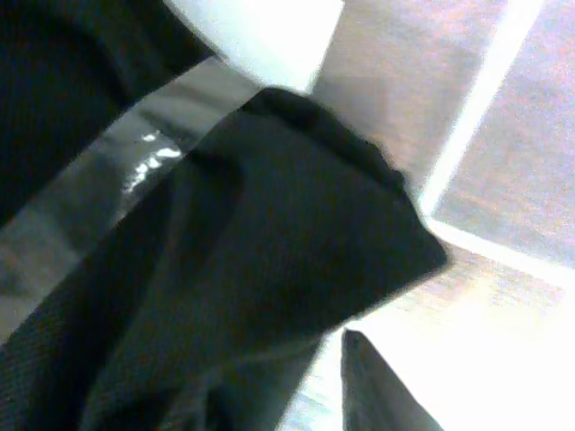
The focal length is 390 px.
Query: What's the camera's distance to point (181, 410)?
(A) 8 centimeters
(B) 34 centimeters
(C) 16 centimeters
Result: A
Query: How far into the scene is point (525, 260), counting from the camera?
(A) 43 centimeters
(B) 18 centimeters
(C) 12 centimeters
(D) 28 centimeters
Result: C
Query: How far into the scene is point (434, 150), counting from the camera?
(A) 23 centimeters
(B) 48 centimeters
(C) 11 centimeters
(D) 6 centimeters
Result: C
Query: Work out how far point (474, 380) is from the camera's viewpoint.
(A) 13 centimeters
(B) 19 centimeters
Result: A
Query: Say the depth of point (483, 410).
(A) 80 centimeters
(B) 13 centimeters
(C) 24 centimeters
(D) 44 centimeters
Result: B
